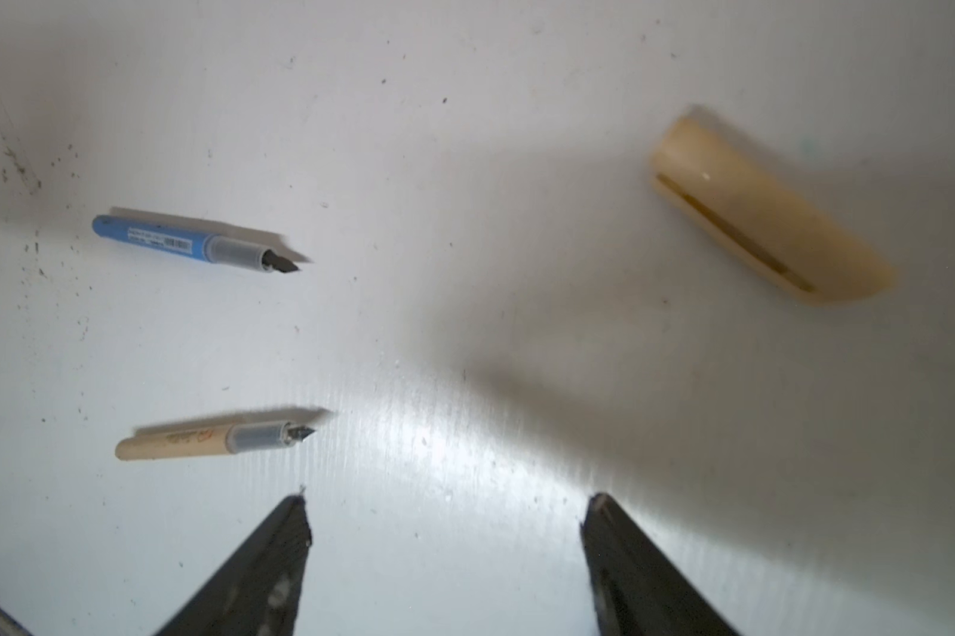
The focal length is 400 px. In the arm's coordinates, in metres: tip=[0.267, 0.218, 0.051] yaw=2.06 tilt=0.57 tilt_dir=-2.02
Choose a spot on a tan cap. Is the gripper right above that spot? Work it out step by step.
Tan cap: at (764, 215)
Going straight down, the gripper lands at: (487, 448)
Error right in the image ≈ 0.072 m
Error up in the image ≈ 0.068 m
Image right, in the arm's axes = (cos(yaw), sin(yaw)) = (cos(2.06), sin(2.06)) = (-0.470, 0.883)
Image up, in the arm's axes = (-sin(yaw), cos(yaw)) = (-0.883, -0.470)
Move = error right × image right + error up × image up = 0.072 × (-0.470, 0.883) + 0.068 × (-0.883, -0.470) = (-0.094, 0.032) m
New position = tip + move = (0.267, 0.218) + (-0.094, 0.032) = (0.173, 0.250) m
Distance to move = √((-0.094)² + 0.032²) = 0.099 m
Lined up (within 0.02 m)? 0.099 ≥ 0.02, so no
